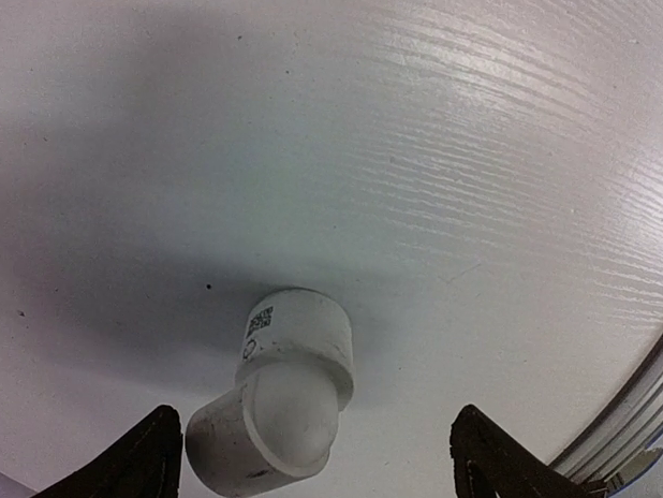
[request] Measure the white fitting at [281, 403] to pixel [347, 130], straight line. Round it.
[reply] About 8 cm
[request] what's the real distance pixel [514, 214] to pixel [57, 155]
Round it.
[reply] About 16 cm
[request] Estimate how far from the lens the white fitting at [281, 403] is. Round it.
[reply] About 9 cm
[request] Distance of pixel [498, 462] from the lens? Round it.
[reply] About 7 cm
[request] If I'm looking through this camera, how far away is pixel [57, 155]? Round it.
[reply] About 10 cm
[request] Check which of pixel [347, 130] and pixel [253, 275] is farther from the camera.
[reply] Pixel [253, 275]
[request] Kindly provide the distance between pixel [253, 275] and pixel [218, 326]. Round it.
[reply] About 3 cm
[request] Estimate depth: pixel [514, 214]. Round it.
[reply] About 11 cm
